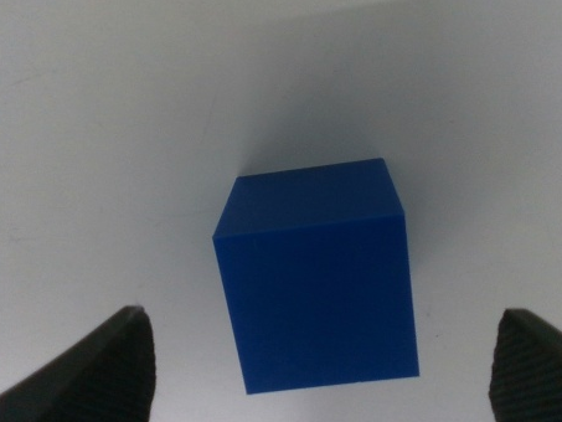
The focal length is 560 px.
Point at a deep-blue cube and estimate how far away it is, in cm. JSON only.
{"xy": [312, 235], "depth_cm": 13.8}
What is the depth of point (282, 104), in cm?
17.8
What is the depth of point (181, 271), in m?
0.200
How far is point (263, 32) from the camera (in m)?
0.171
